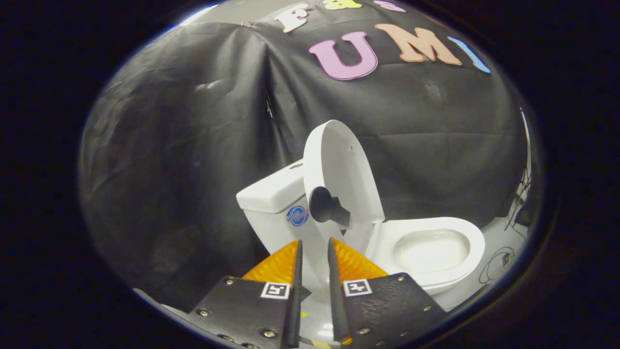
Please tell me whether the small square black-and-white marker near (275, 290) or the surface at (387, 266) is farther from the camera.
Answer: the surface at (387, 266)
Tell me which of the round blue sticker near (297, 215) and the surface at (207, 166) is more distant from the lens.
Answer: the surface at (207, 166)
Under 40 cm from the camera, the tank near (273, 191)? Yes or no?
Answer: yes
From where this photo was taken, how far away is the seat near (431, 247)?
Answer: 37.5 cm
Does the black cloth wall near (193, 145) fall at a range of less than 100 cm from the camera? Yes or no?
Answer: yes
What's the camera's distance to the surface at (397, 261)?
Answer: 39.8 cm
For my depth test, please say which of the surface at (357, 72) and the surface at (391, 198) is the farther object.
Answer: the surface at (391, 198)
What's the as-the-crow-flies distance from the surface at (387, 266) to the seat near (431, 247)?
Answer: 16.9 cm
